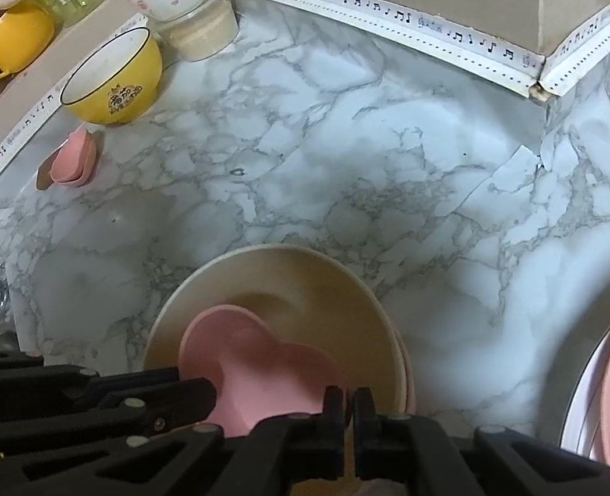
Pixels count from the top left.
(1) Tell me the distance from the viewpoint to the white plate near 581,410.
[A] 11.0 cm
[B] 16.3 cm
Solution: B
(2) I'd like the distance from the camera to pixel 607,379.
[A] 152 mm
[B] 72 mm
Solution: A
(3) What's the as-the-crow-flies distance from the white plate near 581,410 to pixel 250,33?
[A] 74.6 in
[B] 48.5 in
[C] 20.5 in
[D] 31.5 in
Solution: C
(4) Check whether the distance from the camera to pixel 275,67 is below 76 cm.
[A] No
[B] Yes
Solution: B
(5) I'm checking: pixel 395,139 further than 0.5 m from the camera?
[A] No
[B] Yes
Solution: A
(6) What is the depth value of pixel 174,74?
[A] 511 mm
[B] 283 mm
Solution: A
